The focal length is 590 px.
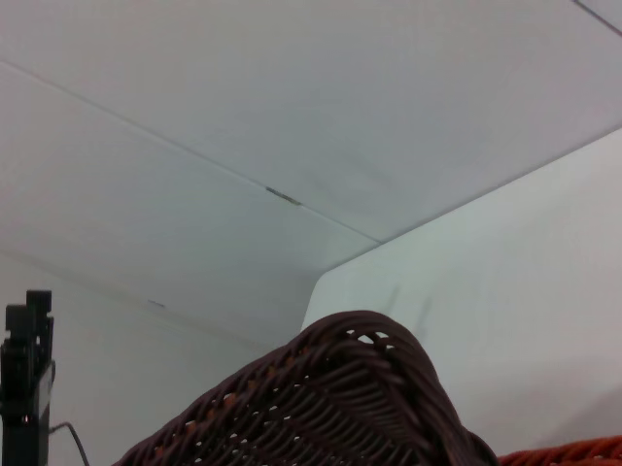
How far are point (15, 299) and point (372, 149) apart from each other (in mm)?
893

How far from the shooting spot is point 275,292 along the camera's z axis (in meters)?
0.963

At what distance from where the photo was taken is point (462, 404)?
1.525ft

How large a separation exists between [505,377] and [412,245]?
238 mm

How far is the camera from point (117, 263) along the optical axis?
1022mm

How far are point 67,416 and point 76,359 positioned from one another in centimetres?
10.7

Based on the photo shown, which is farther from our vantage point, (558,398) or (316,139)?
(316,139)

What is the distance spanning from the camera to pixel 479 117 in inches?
18.64

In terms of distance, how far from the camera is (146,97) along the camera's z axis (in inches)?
22.04

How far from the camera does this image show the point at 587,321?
0.390 m

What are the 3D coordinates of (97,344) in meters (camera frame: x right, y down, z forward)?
(-0.442, 0.221, 1.192)

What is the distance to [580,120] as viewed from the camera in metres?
0.450

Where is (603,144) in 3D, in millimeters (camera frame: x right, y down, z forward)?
(217, -69, 452)

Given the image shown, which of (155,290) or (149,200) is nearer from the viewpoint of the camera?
(149,200)

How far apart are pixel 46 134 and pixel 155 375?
27.22 inches

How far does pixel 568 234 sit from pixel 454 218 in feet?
0.532

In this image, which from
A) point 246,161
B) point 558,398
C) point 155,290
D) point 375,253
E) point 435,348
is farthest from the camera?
point 155,290

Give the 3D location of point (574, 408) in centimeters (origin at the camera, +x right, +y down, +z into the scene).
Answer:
(16.0, 10.8, 36.9)

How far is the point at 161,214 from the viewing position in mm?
792

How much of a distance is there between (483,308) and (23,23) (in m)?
0.459

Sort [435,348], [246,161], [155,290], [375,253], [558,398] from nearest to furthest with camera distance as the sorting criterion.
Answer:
1. [558,398]
2. [435,348]
3. [246,161]
4. [375,253]
5. [155,290]

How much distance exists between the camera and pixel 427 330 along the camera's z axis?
1.817 feet

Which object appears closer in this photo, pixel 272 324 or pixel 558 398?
pixel 558 398
